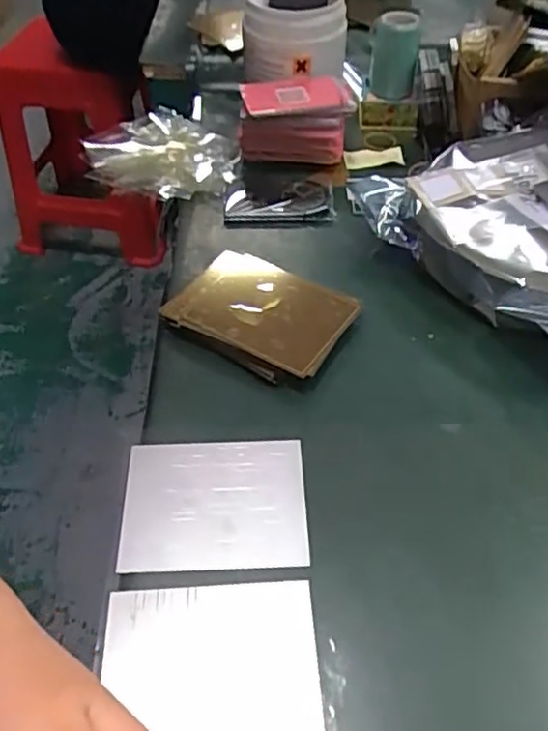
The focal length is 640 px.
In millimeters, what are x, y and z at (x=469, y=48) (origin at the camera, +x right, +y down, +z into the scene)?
(183, -296, 611)

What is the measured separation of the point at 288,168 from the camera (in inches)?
22.99

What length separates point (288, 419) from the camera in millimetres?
386

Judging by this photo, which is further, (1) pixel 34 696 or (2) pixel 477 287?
(2) pixel 477 287

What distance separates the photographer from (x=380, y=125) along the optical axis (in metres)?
0.635

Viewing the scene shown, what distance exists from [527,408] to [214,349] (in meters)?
0.202

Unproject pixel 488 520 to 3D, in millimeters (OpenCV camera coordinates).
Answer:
(118, 85, 346)

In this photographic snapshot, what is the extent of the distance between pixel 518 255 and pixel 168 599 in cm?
30.5

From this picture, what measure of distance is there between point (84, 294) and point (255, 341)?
4.130 feet

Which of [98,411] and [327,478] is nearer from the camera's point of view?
[327,478]

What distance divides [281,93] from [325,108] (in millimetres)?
47

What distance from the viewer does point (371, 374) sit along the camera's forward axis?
0.414 meters

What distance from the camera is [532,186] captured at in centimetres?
47.8

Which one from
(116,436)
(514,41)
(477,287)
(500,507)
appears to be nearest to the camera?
(500,507)

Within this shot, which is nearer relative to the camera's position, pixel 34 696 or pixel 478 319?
pixel 34 696

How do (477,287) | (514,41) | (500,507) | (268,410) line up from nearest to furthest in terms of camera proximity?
(500,507), (268,410), (477,287), (514,41)

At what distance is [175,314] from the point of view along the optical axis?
43.9cm

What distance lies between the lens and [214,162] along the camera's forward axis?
579mm

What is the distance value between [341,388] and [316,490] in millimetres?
76

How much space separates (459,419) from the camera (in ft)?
1.266

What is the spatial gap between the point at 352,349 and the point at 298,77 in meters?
0.281

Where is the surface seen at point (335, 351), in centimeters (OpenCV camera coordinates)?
(4.1, -0.9, 42.4)

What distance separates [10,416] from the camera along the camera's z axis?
1346 mm
